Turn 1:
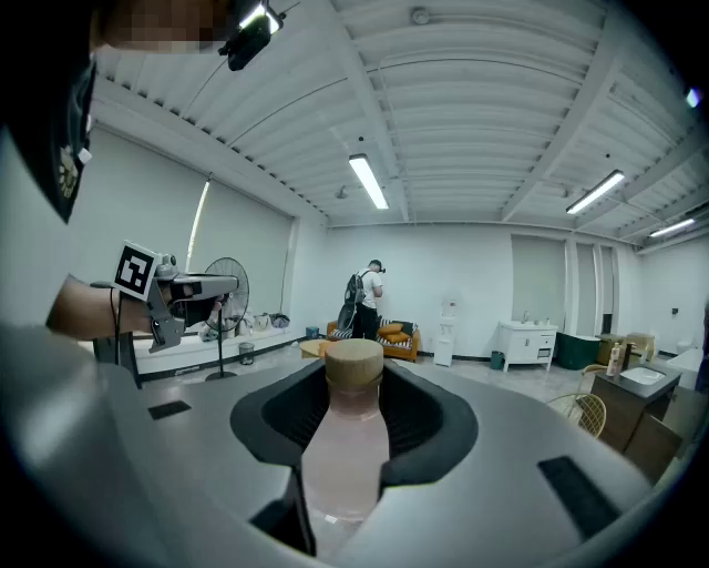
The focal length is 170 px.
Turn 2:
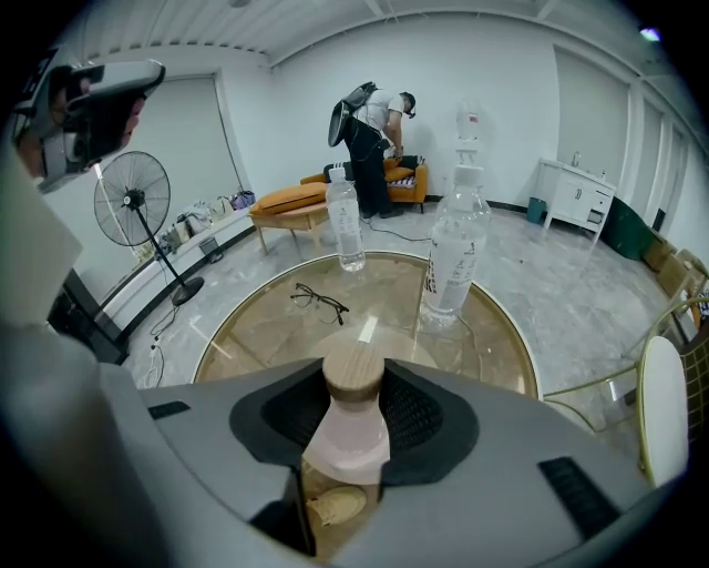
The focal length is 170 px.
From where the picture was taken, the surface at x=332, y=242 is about 1.6m away.
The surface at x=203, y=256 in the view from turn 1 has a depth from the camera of 1.9m.
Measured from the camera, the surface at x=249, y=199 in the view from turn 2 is 2.2m away.
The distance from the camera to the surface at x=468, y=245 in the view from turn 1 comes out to 3.0m.
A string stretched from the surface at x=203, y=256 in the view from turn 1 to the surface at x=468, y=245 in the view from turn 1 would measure 4.5m.
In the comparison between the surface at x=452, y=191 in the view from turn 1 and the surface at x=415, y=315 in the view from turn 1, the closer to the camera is the surface at x=452, y=191 in the view from turn 1.
